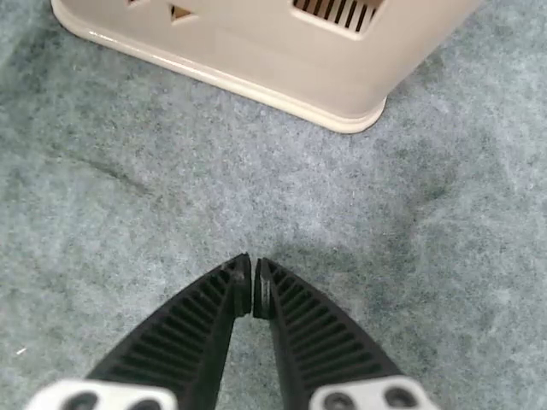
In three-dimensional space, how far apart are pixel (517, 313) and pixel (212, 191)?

The segment joining pixel (517, 313) and pixel (212, 191) has a length of 13.5 cm.

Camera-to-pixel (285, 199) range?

Seen from the camera, pixel (285, 199) lies at a depth of 15.6 cm.

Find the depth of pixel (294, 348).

Relative to the camera, pixel (294, 348) sits at a depth of 8.9 cm.

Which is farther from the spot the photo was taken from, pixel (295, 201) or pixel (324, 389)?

From the camera's viewpoint, the farther of pixel (295, 201) and pixel (324, 389) is pixel (295, 201).

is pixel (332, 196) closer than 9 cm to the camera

no

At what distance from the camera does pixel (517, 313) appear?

In this image, the depth of pixel (517, 313) is roughly 16.0 cm.

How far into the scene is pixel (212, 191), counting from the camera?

The estimated depth of pixel (212, 191) from the camera is 15.1 cm.

